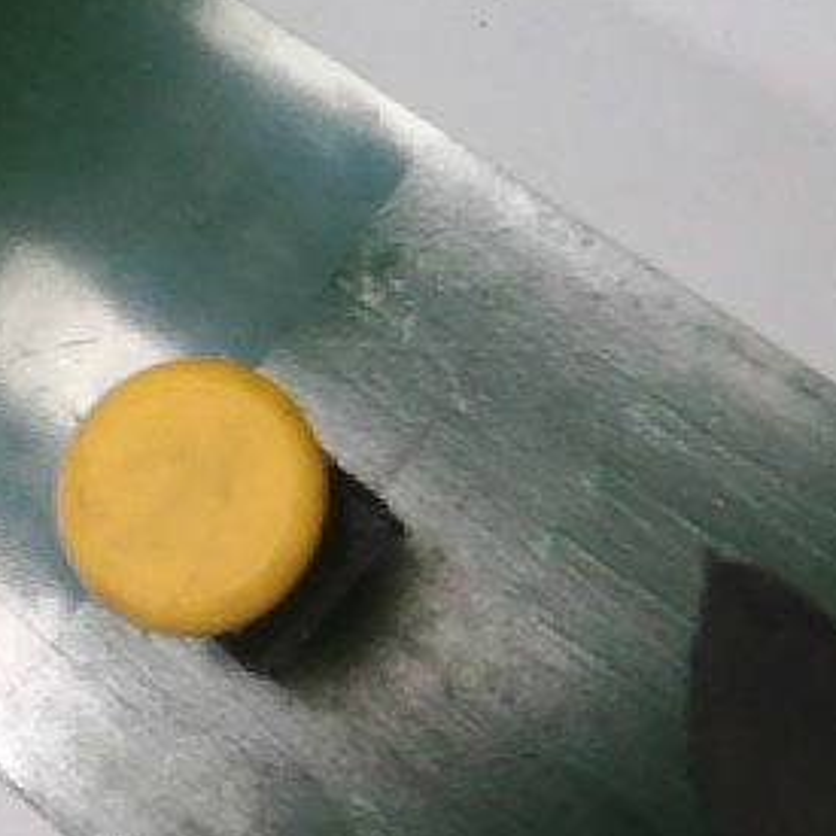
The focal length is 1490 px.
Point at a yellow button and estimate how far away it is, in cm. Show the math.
Pixel: (196, 466)
Edges: (193, 360), (193, 633)
Size in pixels = 633 - 360 = 273 px
Real size ~ 3.9 cm
Distance from the camera = focal length * real size / size in pixels = 1490 * 3.9 / 273 = 21.3 cm
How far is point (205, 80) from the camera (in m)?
0.30
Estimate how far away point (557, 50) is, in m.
0.36
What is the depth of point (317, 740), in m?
0.26
